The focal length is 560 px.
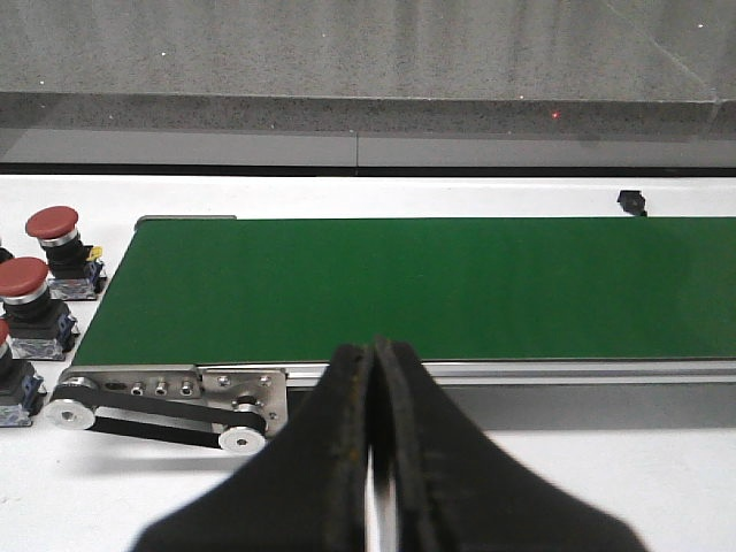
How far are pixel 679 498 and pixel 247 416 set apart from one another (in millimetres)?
269

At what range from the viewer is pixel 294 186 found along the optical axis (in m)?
0.623

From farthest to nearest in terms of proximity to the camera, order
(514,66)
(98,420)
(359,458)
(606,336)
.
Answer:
(514,66) → (606,336) → (98,420) → (359,458)

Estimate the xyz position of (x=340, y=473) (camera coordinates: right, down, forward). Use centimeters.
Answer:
(-0.3, 2.7, 6.9)

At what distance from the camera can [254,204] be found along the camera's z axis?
59.5 cm

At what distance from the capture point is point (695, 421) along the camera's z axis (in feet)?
1.297

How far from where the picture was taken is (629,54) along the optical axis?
0.695 metres

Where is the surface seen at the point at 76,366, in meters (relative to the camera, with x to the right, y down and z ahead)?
(-0.174, 0.069, 0.337)

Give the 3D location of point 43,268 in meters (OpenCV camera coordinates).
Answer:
(-0.227, 0.013, 0.397)

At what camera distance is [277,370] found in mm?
339

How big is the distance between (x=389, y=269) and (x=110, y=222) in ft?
1.033

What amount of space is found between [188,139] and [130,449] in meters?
0.351

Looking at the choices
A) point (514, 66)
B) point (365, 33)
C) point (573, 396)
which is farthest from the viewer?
point (365, 33)

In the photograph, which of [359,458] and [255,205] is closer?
[359,458]

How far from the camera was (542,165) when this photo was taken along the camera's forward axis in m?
0.645

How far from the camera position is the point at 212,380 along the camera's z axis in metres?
0.341

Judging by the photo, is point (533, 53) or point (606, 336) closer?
point (606, 336)

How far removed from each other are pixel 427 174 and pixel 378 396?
559mm

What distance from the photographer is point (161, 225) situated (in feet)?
1.463

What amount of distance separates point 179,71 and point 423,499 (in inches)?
25.03

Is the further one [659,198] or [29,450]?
[659,198]

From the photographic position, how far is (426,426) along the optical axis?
82 millimetres
